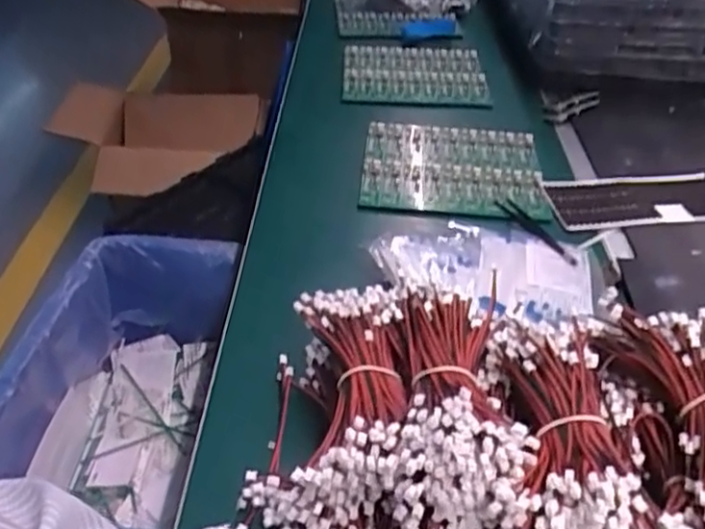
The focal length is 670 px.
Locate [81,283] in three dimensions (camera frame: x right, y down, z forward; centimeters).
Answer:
(-33.4, 2.3, 82.1)

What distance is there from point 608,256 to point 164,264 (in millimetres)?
543

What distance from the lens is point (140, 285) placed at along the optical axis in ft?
2.959

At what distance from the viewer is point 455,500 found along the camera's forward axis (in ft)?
1.191

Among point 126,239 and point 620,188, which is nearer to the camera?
point 620,188

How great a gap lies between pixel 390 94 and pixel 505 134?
170mm

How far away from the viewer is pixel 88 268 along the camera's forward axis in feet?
2.701

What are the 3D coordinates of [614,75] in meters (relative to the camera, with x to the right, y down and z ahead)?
(0.355, -0.257, 0.913)

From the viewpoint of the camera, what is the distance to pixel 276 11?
1.657m

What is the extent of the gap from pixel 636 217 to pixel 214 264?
1.648 ft

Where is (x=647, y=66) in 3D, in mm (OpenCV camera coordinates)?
(392, -262, 892)

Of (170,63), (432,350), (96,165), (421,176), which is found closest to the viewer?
(432,350)

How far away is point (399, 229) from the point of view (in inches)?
26.00

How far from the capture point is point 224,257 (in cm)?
85.8

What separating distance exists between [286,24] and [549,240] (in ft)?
3.910

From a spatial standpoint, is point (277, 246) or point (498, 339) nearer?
point (498, 339)

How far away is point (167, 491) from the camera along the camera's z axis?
29.82 inches

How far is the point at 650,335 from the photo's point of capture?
462 mm

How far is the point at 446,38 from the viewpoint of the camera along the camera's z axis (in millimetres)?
1013

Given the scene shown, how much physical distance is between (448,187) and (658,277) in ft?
0.738

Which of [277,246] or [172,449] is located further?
[172,449]

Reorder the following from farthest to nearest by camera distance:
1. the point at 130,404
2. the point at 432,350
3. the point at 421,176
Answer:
the point at 130,404
the point at 421,176
the point at 432,350

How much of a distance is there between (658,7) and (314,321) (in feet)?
2.194
